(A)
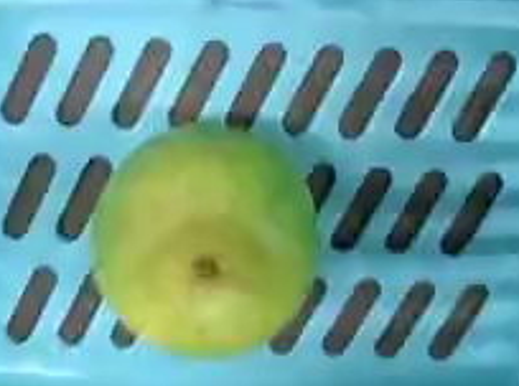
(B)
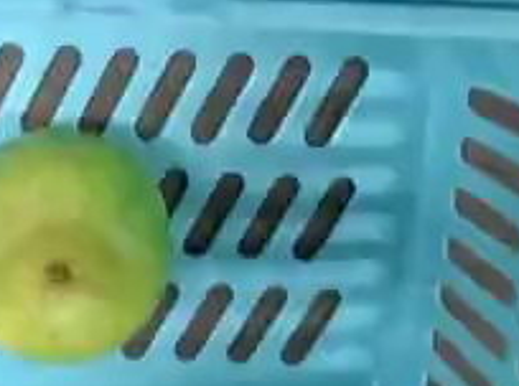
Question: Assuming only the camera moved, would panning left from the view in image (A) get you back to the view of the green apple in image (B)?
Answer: no

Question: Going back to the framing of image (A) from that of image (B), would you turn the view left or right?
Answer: left

